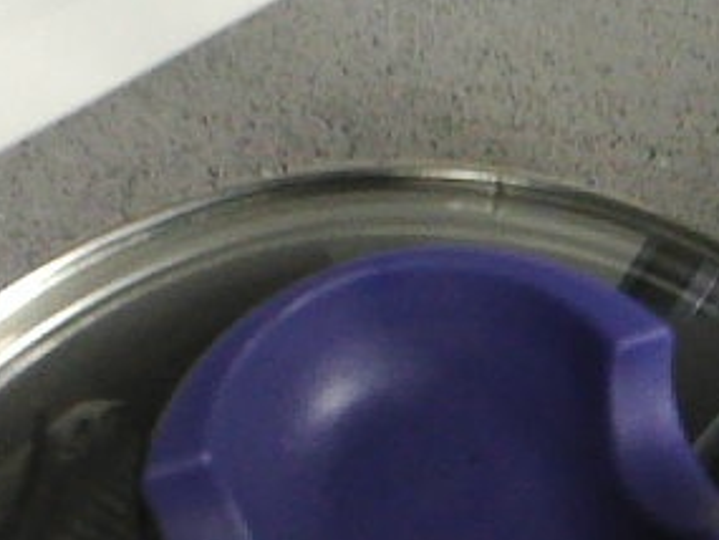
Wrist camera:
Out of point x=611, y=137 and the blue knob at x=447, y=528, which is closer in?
blue knob at x=447, y=528
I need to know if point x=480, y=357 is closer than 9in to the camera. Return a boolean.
True
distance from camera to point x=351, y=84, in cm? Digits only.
42.7
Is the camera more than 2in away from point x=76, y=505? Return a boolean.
True
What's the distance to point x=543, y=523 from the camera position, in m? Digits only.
0.131
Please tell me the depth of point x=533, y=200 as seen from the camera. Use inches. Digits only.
8.2
